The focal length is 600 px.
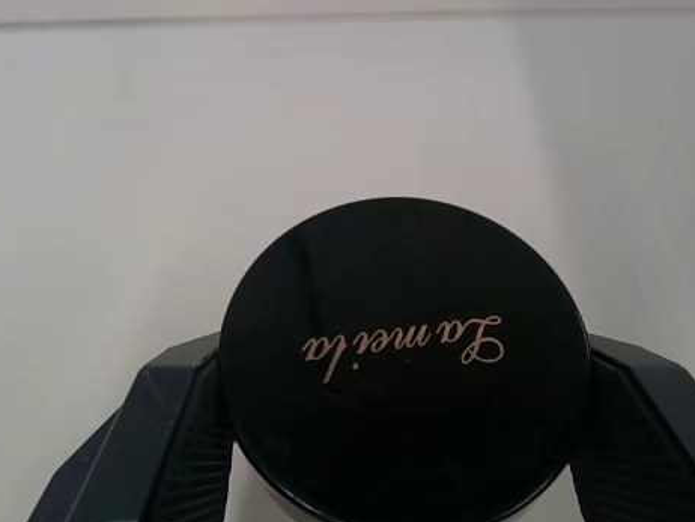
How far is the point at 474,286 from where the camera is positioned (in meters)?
0.081

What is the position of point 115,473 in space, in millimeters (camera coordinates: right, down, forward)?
(-24, 22, 59)

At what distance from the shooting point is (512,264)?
3.29 inches

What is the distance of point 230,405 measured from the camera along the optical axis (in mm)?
74

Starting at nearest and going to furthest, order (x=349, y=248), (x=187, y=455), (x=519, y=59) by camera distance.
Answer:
(x=187, y=455) → (x=349, y=248) → (x=519, y=59)

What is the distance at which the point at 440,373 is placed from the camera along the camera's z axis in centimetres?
7.4

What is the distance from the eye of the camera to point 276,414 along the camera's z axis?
0.237ft

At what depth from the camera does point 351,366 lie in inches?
2.95

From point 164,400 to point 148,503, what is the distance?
14mm

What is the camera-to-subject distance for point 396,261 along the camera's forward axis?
0.275 ft

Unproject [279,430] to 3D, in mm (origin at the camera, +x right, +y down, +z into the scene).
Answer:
(-8, 21, 71)

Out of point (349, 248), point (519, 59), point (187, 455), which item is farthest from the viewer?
point (519, 59)

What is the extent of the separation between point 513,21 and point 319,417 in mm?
210

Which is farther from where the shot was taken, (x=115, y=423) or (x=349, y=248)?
(x=349, y=248)

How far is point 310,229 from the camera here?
0.288 ft

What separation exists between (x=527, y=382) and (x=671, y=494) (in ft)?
0.064

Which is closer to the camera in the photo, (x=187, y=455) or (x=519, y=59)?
(x=187, y=455)

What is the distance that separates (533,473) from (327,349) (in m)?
0.029

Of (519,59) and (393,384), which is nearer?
(393,384)

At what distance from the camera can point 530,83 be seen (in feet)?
0.689

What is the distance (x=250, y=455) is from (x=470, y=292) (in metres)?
0.036

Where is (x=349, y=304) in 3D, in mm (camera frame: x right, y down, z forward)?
(0, 6, 80)
